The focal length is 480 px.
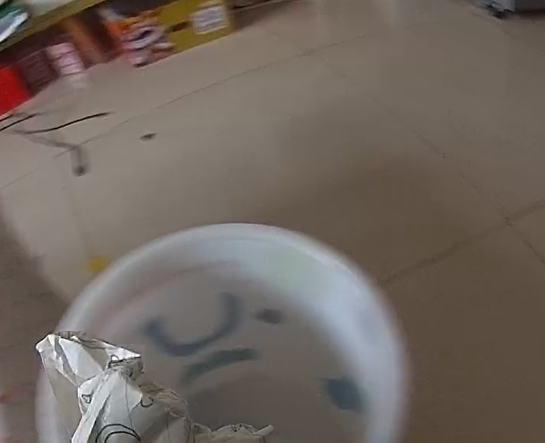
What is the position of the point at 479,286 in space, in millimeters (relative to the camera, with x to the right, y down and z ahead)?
(286, 68, 608)

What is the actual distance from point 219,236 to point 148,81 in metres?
0.876

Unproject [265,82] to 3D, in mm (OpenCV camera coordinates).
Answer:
(-2, -295, 983)

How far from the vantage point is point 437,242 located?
66.2cm

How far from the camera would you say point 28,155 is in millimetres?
933

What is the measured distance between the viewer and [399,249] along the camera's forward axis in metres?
0.657

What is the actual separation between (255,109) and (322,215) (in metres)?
0.307

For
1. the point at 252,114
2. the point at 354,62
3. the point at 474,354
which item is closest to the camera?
the point at 474,354

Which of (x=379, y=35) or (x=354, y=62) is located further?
(x=379, y=35)

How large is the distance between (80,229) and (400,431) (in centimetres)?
67.5

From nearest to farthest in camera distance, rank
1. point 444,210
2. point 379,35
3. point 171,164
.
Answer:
point 444,210 → point 171,164 → point 379,35

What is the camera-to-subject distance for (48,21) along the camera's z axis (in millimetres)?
985

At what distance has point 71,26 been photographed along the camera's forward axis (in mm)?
1058

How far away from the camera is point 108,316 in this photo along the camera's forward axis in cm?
26.6

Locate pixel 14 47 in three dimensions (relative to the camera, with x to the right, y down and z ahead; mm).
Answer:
(-608, -496, 1047)

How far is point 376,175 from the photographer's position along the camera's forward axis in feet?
2.497

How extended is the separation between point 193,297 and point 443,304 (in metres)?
0.401

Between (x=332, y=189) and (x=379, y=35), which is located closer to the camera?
(x=332, y=189)

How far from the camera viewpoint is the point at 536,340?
549mm

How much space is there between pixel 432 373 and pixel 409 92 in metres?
0.599

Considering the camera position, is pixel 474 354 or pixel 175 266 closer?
pixel 175 266

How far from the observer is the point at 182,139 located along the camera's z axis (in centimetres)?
87.5

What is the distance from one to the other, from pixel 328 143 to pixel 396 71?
12.22 inches
